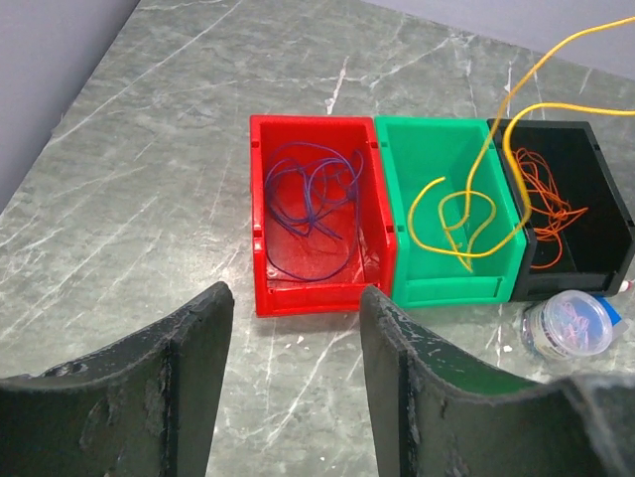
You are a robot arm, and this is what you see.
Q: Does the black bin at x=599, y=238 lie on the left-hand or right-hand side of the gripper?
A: Right, judging by the image.
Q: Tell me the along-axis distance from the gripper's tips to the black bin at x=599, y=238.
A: That'd be 20.1 cm.
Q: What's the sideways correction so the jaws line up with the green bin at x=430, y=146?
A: Approximately 12.6 cm to the right.
